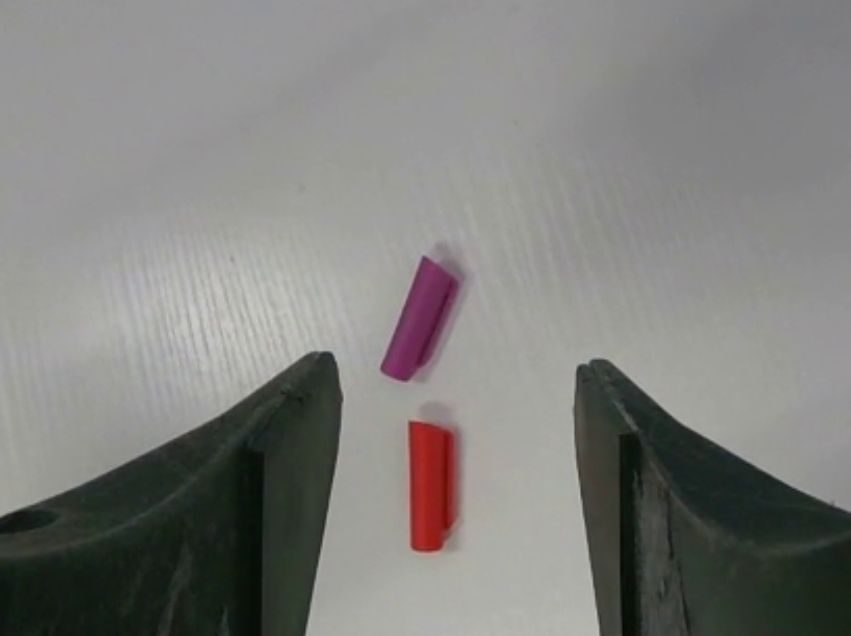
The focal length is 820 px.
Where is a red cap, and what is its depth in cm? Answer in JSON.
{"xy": [433, 466], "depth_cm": 26.7}
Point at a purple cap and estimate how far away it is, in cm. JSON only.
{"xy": [433, 292], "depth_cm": 27.3}
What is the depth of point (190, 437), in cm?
10.3
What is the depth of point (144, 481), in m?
0.088
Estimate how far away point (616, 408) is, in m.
0.112
